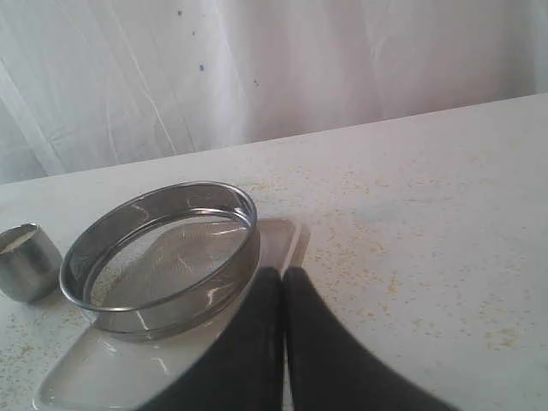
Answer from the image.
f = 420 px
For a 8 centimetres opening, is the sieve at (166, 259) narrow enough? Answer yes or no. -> No.
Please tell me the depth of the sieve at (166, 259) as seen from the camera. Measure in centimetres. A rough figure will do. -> The sieve at (166, 259) sits about 50 centimetres away.
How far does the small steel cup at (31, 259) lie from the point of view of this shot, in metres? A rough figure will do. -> Estimated at 0.49 metres.
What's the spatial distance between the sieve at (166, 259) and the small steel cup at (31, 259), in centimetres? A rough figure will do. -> Estimated: 15 centimetres.
